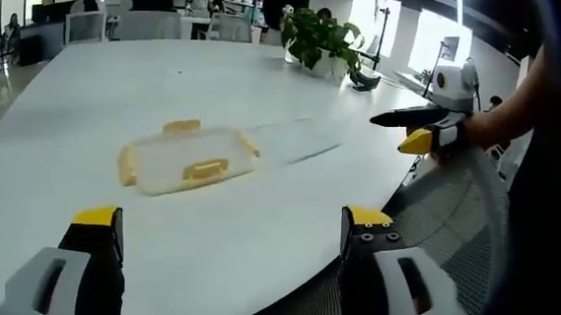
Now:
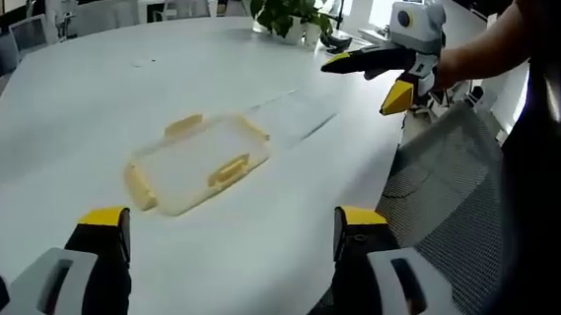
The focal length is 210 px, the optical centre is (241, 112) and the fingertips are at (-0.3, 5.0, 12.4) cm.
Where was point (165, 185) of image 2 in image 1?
[148, 171]
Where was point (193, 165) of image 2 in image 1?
[179, 161]
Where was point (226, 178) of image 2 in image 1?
[202, 176]
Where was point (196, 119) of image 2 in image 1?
[193, 124]
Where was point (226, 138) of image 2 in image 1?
[214, 144]
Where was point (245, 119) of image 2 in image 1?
[240, 134]
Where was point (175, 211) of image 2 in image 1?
[150, 192]
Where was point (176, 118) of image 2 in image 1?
[176, 119]
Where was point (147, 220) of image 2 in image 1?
[125, 194]
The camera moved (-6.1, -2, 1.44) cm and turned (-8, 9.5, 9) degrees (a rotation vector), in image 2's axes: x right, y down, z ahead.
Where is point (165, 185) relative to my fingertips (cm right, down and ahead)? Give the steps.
Same point in image 1: (148, 171)
Lens distortion: significant, but it mostly cancels in the depth
Without the rotation = (148, 171) rotated by (8, -9.5, -9) degrees = (116, 161)
Disparity in x = 116 − 165 = -49 px
Pixels from centre = 116 − 241 = -125 px
Depth = (focal length × move right − pixels from centre × move ahead) ÷ disparity = (210 × (-6.1) − (-125) × 1.44) ÷ (-49) = (-1281 − (-180)) ÷ (-49) = -1101 ÷ (-49) = 22.5 cm
Right of the camera ≈ -9.0 cm
Down from the camera ≈ 8.6 cm
Offset = (right, down, depth) − fingertips = (-9.0, 8.6, 22.5) − (-0.3, 5.0, 12.4) = (-8.7, 3.6, 10.1) cm
Between the fingers? no
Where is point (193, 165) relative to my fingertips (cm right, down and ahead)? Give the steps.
Same point in image 1: (179, 161)
Lens distortion: small
Without the rotation = (179, 161) rotated by (8, -9.5, -9) degrees = (148, 145)
Disparity in x = 148 − 193 = -45 px
Pixels from centre = 148 − 241 = -93 px
Depth = (focal length × move right − pixels from centre × move ahead) ÷ disparity = (210 × (-6.1) − (-93) × 1.44) ÷ (-45) = (-1281 − (-133.92)) ÷ (-45) = -1147.08 ÷ (-45) = 25.5 cm
Right of the camera ≈ -6.1 cm
Down from the camera ≈ 6.8 cm
Offset = (right, down, depth) − fingertips = (-6.1, 6.8, 25.5) − (-0.3, 5.0, 12.4) = (-5.8, 1.8, 13.1) cm
Between the fingers? no
